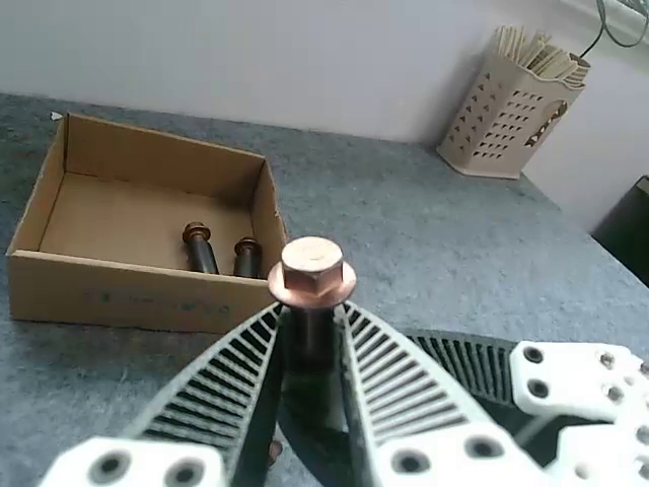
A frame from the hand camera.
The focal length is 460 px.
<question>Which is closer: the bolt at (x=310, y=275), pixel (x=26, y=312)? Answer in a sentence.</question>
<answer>Between the bolt at (x=310, y=275) and pixel (x=26, y=312), the one that comes first in depth is the bolt at (x=310, y=275).</answer>
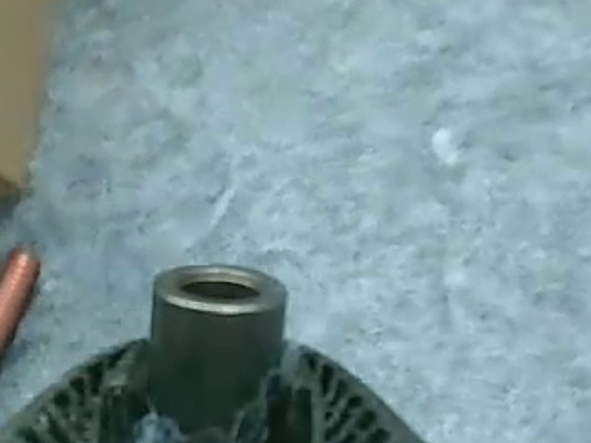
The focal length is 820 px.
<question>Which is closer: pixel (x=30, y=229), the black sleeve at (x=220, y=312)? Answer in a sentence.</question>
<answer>Between pixel (x=30, y=229) and the black sleeve at (x=220, y=312), the one that comes first in depth is the black sleeve at (x=220, y=312).</answer>
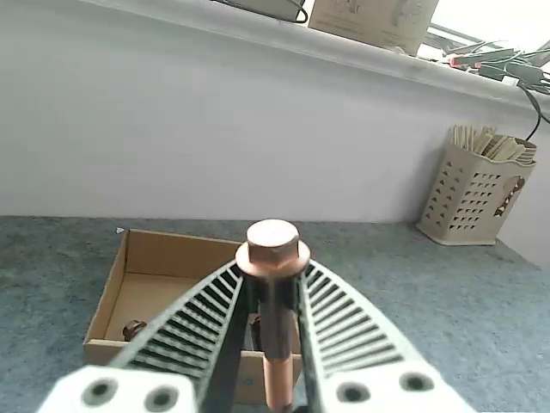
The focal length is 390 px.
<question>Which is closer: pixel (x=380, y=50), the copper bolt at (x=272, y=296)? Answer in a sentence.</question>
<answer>Between pixel (x=380, y=50) and the copper bolt at (x=272, y=296), the one that comes first in depth is the copper bolt at (x=272, y=296).</answer>
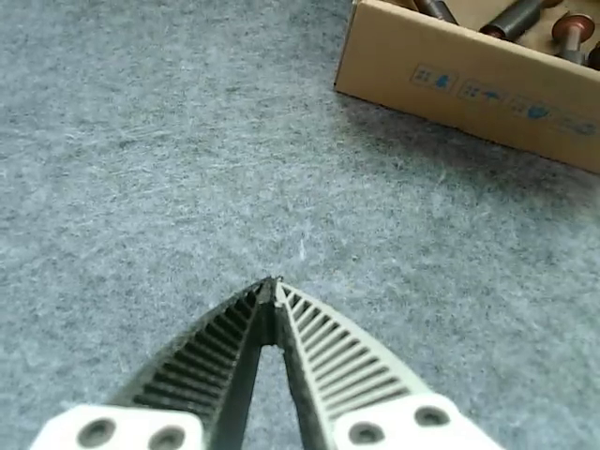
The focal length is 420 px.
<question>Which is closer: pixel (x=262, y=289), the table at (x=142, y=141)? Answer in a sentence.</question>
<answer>Between pixel (x=262, y=289) and the table at (x=142, y=141), the one that comes first in depth is pixel (x=262, y=289).</answer>
